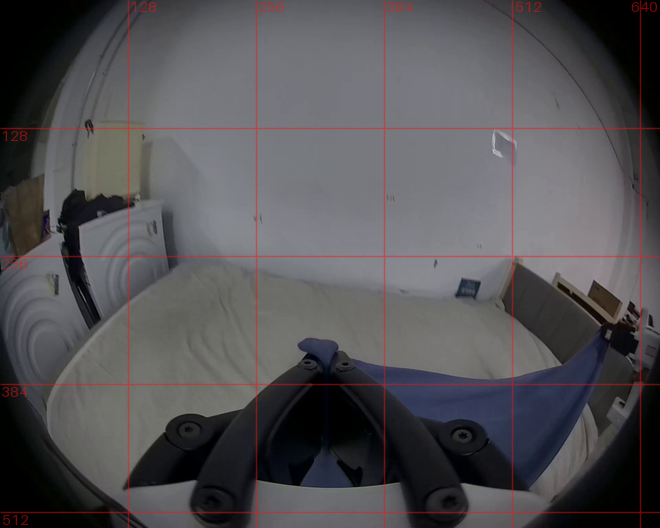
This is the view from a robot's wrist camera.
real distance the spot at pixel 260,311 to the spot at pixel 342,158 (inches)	29.5
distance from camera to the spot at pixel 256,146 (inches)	31.9
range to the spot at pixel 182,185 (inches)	35.0
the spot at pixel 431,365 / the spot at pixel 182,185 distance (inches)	59.0
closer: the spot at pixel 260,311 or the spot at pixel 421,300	spot at pixel 260,311
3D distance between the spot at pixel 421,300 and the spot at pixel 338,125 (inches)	37.7
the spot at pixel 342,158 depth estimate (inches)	32.4
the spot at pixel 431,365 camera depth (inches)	21.0
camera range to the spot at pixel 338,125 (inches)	30.0
